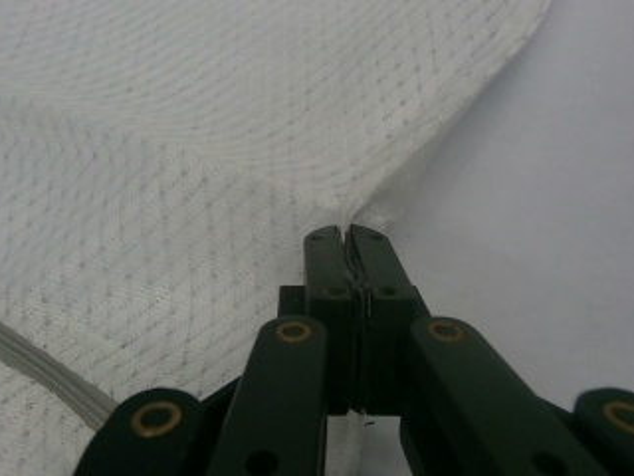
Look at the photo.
greater camera distance (the spot at [100, 139], the spot at [38, 367])	The spot at [100, 139]
depth to the spot at [78, 308]	11.7 cm
farther from camera (the spot at [290, 191] vs the spot at [617, 215])	The spot at [617, 215]
the spot at [290, 191] distance from the spot at [38, 367]	7.9 cm
